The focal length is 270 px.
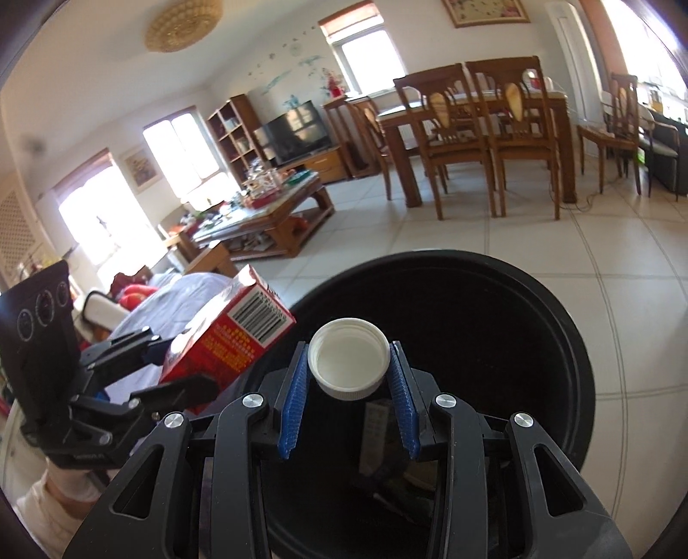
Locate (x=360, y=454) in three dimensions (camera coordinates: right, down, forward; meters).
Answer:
(0.021, 0.231, 0.321)

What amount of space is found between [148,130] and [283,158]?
2356 millimetres

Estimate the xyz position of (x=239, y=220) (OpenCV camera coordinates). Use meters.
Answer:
(-0.903, -0.586, 2.097)

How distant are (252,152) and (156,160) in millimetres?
1634

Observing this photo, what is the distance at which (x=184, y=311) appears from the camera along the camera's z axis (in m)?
0.413

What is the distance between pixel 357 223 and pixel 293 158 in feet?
7.315

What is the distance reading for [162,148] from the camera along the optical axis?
9.893 feet

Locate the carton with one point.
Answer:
(232, 340)

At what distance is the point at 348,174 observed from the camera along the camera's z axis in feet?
10.705

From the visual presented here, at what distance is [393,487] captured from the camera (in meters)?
0.278

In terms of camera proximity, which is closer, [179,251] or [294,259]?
[294,259]

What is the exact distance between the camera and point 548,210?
1321mm

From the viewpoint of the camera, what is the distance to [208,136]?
3674 millimetres

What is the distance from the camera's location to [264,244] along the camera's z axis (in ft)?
7.701

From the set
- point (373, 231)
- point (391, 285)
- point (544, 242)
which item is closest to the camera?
point (391, 285)

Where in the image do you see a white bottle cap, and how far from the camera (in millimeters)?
(348, 363), 114 millimeters

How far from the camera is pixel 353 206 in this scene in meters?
2.504

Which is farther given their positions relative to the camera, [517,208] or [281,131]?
[281,131]

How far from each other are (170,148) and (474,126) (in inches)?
166.48

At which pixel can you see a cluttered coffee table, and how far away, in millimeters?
[266,216], 1907 millimeters
